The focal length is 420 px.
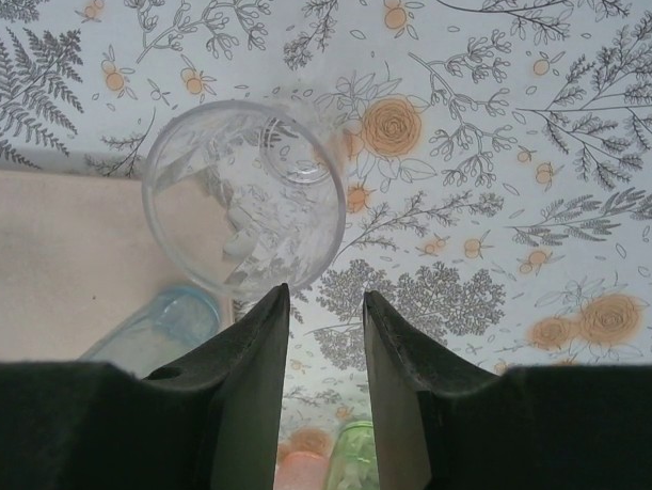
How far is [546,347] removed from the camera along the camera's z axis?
33.1cm

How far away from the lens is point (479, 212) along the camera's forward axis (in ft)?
0.967

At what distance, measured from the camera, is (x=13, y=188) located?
0.334 metres

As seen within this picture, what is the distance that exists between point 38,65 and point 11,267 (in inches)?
7.00

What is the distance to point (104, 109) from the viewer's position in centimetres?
30.1

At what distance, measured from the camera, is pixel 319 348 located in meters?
0.360

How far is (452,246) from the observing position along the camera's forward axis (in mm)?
307

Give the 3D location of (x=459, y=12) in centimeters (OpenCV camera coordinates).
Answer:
(8.0, -13.9, 24.8)

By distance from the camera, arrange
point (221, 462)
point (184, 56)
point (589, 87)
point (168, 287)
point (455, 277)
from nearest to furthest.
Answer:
point (221, 462)
point (589, 87)
point (184, 56)
point (455, 277)
point (168, 287)

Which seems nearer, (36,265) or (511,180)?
(511,180)

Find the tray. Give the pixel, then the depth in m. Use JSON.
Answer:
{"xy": [62, 256], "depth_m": 0.353}

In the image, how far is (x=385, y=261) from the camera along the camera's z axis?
31.9 cm

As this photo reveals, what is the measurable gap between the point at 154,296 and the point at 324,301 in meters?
0.146

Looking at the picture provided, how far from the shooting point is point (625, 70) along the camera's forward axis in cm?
24.8

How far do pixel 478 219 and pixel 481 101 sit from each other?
80 millimetres

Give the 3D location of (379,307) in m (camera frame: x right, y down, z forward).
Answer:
(0.015, 0.018, 0.120)

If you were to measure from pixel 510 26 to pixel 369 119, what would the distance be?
0.099 m

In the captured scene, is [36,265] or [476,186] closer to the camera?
[476,186]

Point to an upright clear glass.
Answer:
[243, 208]
